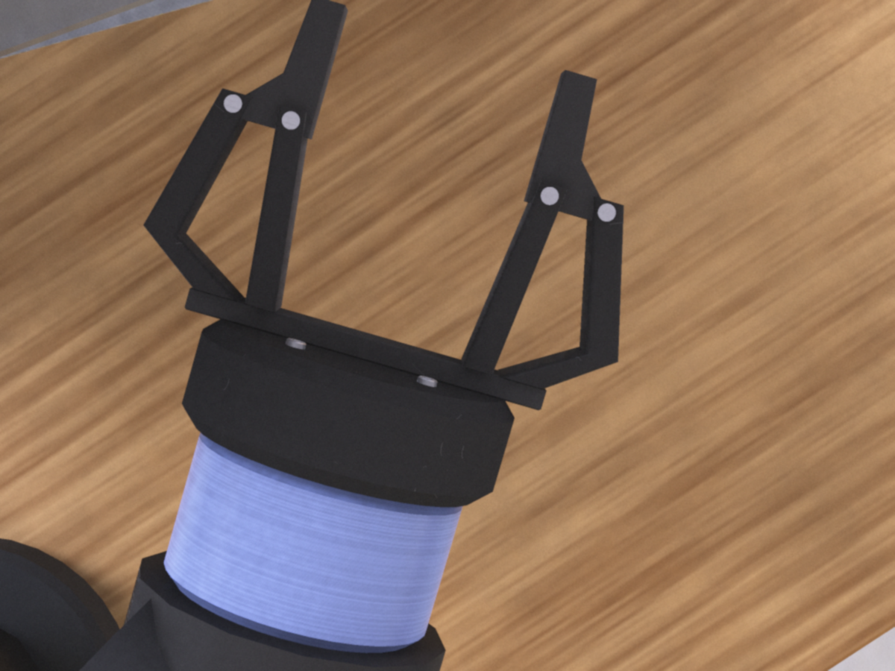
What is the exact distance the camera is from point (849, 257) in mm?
713

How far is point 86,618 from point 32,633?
0.93 inches

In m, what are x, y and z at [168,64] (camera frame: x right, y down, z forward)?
(-0.125, -0.121, 0.718)

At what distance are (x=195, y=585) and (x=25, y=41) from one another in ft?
1.27

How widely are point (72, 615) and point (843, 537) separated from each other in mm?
337

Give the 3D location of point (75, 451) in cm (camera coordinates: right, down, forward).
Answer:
(-16.6, 5.2, 71.5)

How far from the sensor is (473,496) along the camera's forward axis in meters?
0.40

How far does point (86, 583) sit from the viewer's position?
2.322 feet

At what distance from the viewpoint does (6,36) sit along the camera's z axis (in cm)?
70.9

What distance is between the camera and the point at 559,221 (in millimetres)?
715

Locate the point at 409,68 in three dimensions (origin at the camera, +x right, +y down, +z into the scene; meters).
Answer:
(-0.017, -0.120, 0.717)

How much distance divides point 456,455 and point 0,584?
357 millimetres

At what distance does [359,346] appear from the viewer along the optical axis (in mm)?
410

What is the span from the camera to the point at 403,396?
14.94 inches

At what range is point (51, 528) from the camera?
71.5 centimetres

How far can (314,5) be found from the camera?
40.1 cm

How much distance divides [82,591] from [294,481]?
1.117 ft

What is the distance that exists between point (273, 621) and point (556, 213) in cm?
12.3
